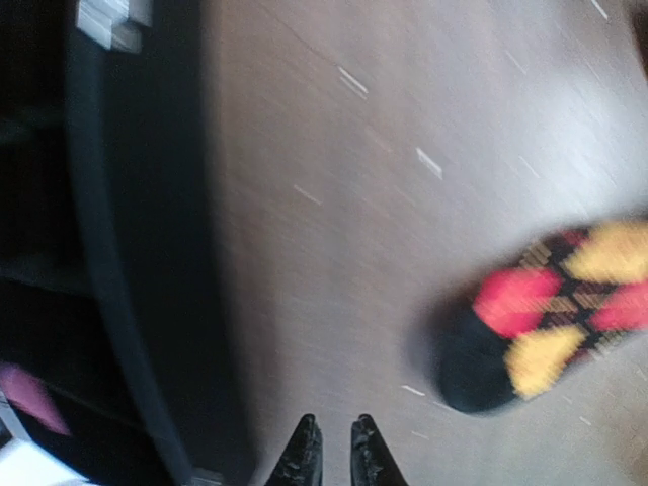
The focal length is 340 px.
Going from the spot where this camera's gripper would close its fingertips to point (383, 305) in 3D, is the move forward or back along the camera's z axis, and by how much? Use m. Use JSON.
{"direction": "forward", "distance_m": 0.068}

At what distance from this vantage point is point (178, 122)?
128 mm

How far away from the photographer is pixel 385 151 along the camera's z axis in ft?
0.452

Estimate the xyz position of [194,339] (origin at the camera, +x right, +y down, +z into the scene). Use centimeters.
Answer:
(-6.6, 4.1, 15.1)

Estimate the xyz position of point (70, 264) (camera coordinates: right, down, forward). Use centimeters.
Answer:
(-12.9, 0.6, 13.4)

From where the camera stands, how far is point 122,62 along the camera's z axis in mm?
89

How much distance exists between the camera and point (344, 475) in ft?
0.701

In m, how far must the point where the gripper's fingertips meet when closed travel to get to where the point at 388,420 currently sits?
0.110

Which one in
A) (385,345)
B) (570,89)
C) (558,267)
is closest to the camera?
(570,89)

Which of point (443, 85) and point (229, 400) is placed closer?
point (443, 85)

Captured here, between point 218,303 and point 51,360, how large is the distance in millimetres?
141

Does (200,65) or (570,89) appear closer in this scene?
(570,89)

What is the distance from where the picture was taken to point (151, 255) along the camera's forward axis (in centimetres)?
11.8

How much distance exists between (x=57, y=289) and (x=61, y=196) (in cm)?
4.6

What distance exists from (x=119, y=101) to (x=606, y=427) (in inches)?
12.70

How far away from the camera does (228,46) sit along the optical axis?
0.436 feet

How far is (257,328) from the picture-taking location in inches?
7.09

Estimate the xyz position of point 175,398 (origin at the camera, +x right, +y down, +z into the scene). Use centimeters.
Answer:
(-7.0, 6.4, 13.2)

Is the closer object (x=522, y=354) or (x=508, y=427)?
(x=522, y=354)

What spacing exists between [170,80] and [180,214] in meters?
0.058

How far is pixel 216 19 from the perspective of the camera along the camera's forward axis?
0.423 feet

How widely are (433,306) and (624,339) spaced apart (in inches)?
4.80

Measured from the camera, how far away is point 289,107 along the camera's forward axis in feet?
0.455

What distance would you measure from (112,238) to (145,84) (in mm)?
58

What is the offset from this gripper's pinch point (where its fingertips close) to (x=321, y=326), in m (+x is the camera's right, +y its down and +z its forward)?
(-0.007, -0.016, 0.079)

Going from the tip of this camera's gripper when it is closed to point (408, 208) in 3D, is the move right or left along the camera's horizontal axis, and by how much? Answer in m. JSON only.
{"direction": "right", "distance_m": 0.032}

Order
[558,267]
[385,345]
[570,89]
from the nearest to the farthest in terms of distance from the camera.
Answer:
[570,89] < [558,267] < [385,345]
